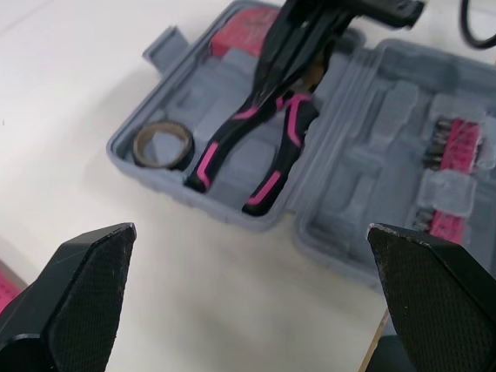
* **the tape roll physical width:** 4.1 cm
* **viewer distance to the tape roll:** 23.5 cm
